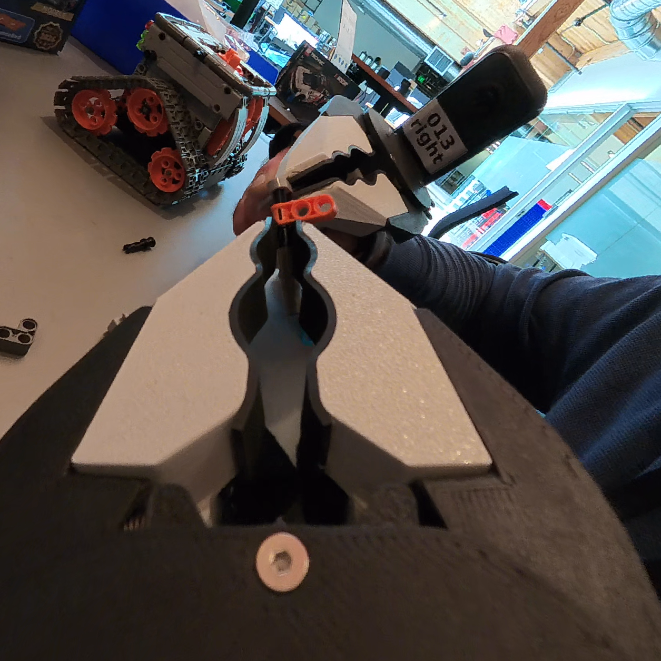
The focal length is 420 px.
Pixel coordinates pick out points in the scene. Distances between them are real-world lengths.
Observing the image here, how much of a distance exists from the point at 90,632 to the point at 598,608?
2.22 inches

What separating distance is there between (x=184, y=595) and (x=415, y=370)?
51mm

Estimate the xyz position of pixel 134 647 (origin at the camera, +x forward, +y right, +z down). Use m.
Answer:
(0.047, -0.020, 0.031)

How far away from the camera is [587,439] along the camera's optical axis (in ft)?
1.060

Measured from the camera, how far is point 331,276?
104 mm

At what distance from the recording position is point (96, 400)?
2.82 inches

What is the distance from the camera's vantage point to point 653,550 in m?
0.260

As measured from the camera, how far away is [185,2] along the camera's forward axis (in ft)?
1.351

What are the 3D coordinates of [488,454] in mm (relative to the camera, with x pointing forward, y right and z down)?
(71, 23, 17)

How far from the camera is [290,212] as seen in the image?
5.33 inches

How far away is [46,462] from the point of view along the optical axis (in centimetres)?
6.3

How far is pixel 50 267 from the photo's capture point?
8.39 inches

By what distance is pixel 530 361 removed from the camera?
439mm

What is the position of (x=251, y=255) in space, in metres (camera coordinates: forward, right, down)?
(0.109, -0.022, -0.022)
